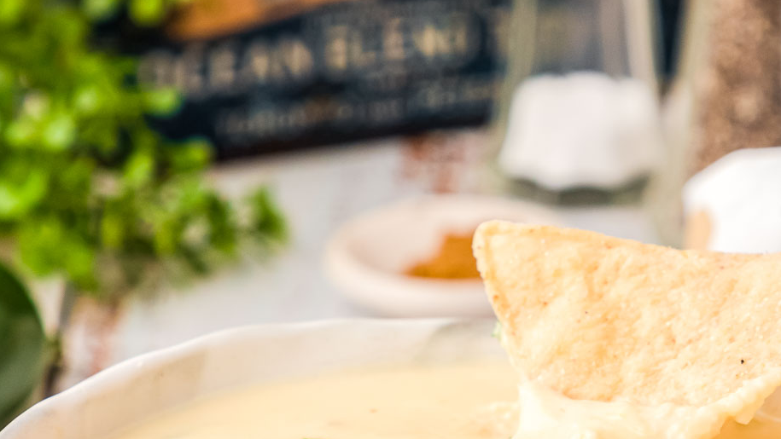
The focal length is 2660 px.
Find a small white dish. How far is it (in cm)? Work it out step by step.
Location: (413, 242)
Edges: (329, 279), (554, 214)
Apparent span = sqrt((554 - 329)^2 + (279 - 214)^2) = 234 px
Physical span: about 6.1 cm
Depth = focal length * physical span / apparent span = 2660 * 6.1 / 234 = 69.3 cm
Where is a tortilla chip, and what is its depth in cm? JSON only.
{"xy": [658, 314], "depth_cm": 44.5}
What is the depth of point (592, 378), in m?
0.440
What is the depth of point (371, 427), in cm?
45.4
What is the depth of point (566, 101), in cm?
76.8
